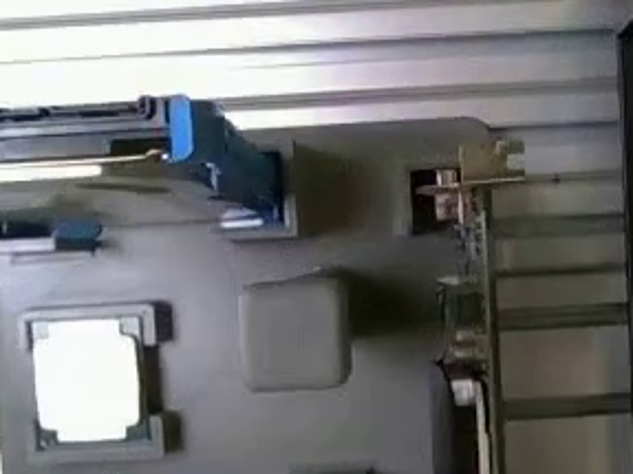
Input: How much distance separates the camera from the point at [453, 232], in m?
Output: Its depth is about 0.361 meters.
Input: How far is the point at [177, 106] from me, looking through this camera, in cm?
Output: Roughly 21.7 centimeters.
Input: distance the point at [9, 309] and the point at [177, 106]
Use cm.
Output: Estimated: 20.6 centimeters.
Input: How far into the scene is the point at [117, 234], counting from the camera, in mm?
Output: The camera is 382 millimeters from the point at [117, 234].
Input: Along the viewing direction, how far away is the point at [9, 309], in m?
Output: Looks like 0.387 meters.
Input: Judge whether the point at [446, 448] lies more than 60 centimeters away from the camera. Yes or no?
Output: No
